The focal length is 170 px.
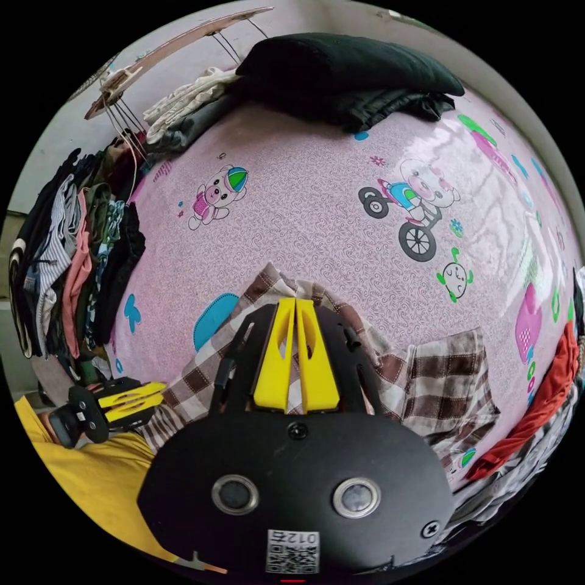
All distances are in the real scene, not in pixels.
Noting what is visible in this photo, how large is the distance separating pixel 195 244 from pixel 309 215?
0.641 ft

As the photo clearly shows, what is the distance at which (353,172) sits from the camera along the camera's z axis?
20.0cm

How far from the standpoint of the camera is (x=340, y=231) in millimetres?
201

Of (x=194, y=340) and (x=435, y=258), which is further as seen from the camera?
(x=194, y=340)

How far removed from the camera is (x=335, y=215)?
0.204 metres

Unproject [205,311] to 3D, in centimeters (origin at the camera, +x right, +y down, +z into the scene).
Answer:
(-13.5, 2.2, 24.1)

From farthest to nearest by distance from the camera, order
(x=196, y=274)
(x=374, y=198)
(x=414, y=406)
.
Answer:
(x=196, y=274), (x=374, y=198), (x=414, y=406)

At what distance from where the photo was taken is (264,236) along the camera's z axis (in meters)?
0.224

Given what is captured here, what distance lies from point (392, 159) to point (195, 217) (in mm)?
350

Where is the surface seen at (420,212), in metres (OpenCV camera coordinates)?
(0.174, -0.116, 0.176)

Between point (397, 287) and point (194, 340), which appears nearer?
point (397, 287)

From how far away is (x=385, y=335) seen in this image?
181 mm

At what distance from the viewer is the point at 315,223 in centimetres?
20.9

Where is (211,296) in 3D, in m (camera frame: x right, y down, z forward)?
(-0.123, -0.001, 0.240)

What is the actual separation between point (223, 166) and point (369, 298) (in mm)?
349

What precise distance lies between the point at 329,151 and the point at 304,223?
0.466 ft

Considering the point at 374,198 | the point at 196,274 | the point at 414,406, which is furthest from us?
the point at 196,274

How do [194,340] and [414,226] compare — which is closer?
[414,226]

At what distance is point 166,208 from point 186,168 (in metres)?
0.110

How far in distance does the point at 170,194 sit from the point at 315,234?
0.358 m

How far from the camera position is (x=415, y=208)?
0.178m

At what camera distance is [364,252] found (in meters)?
0.193

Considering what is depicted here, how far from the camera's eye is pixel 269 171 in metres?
0.231
